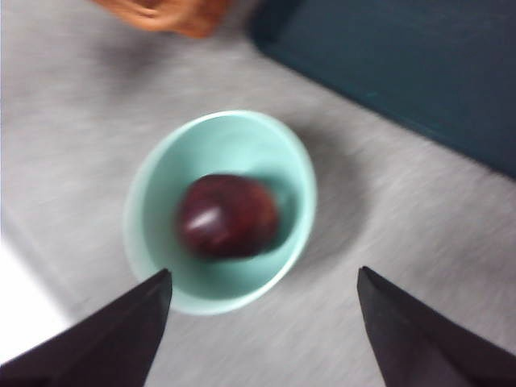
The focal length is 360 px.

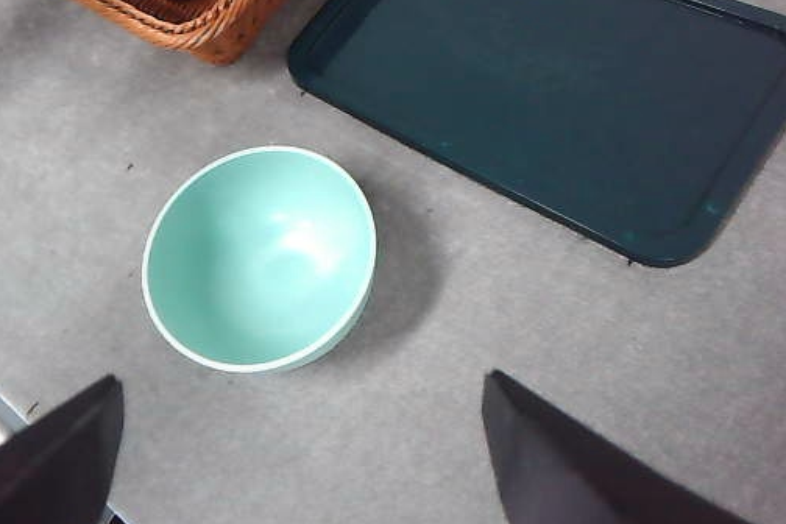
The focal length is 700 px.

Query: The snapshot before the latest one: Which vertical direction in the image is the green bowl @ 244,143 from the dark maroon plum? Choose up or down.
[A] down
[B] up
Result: [B] up
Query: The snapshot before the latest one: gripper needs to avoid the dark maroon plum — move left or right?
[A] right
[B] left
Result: [A] right
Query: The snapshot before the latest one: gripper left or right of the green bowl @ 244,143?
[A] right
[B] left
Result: [A] right
